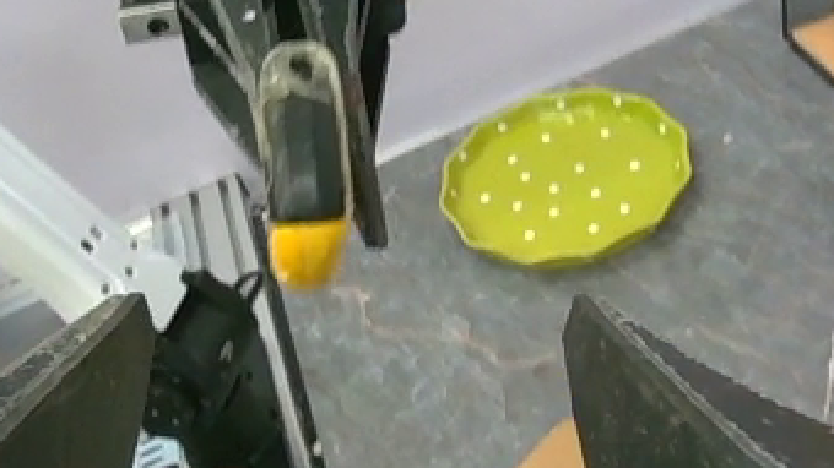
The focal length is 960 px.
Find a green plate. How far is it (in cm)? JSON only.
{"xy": [562, 180], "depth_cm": 76.2}
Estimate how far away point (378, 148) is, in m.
0.952
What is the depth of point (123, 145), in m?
0.879
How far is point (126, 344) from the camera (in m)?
0.132
